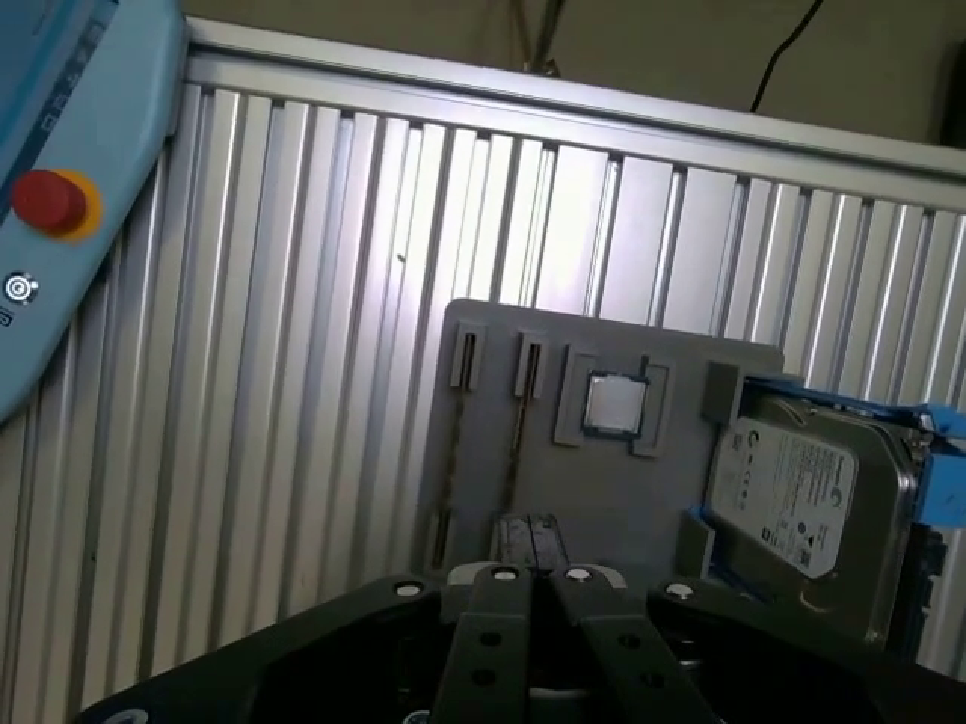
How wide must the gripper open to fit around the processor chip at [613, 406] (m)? 0.034 m
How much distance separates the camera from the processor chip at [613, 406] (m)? 0.344 m
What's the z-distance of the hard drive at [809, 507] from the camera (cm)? 26.3 cm
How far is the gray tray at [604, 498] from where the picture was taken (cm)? 36.0 cm
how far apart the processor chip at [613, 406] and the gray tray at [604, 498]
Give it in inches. 2.3 in
